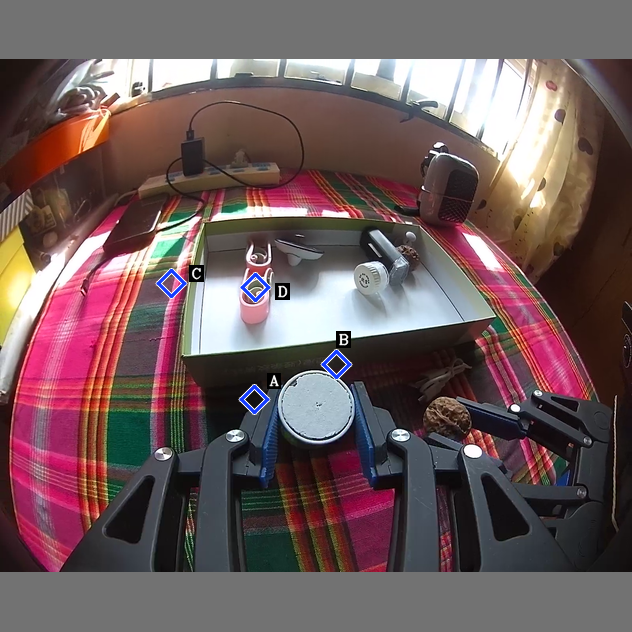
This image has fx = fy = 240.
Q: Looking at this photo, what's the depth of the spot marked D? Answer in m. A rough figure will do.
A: Approximately 0.18 meters.
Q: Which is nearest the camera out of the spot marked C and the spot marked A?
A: The spot marked A.
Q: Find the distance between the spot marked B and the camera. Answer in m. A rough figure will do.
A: Approximately 0.15 meters.
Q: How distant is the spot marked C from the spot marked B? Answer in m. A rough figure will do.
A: Approximately 0.16 meters.
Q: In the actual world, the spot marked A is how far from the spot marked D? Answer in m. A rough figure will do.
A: Approximately 0.08 meters.
